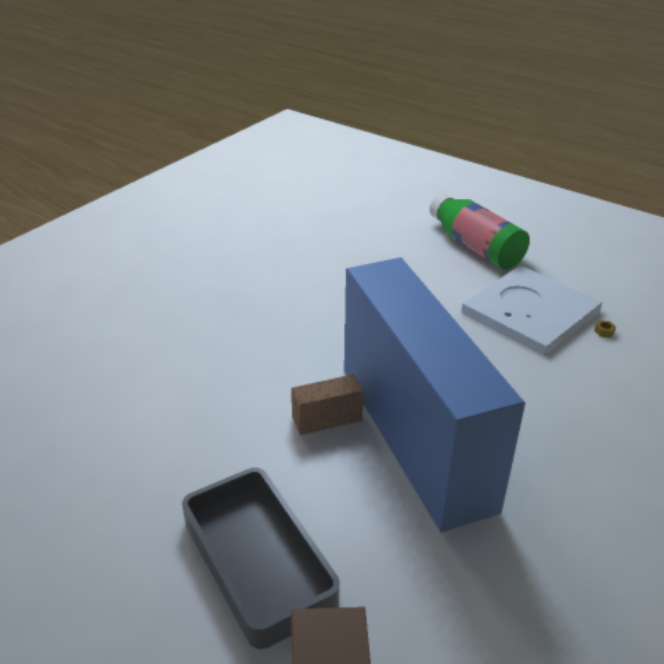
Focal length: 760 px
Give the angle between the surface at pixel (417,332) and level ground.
Approx. 0 degrees.
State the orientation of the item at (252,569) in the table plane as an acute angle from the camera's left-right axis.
Approx. 59 degrees.
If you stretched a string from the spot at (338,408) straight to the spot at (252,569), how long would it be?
Approx. 15.5 centimeters.
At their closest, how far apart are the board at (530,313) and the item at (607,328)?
Approx. 1.2 centimeters.
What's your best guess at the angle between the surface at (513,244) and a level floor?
Approx. 89 degrees.
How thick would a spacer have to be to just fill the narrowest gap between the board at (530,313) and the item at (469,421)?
Approx. 10.3 centimeters.
